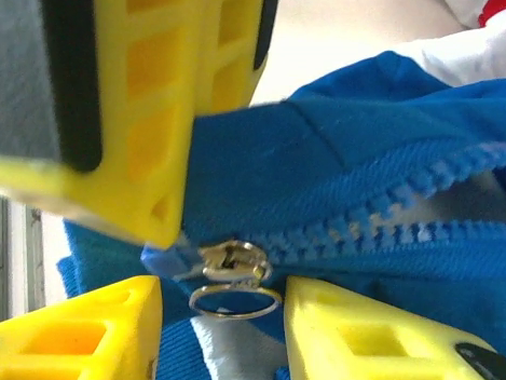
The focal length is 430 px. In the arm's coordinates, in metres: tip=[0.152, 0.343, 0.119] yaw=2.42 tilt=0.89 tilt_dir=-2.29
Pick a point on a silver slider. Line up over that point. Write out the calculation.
Silver slider: pixel (228, 263)
Going straight down, the gripper lands at: (224, 297)
Offset right in the picture ~ 0.001 m
Offset up in the picture ~ 0.005 m
Picture right, in the arm's axes = (cos(yaw), sin(yaw)) = (cos(2.42), sin(2.42)) = (-0.751, 0.661)
Picture up, in the arm's axes = (-sin(yaw), cos(yaw)) = (-0.661, -0.751)
Move = offset right * picture right + offset up * picture up = 0.001 * (-0.751, 0.661) + 0.005 * (-0.661, -0.751) = (-0.004, -0.003) m
Target = tip + move = (0.152, 0.343) + (-0.004, -0.003) = (0.148, 0.340) m
Distance to move = sqrt((-0.004)**2 + (-0.003)**2) = 0.005 m
Already lined up (within 0.02 m)? 0.005 < 0.02, so yes
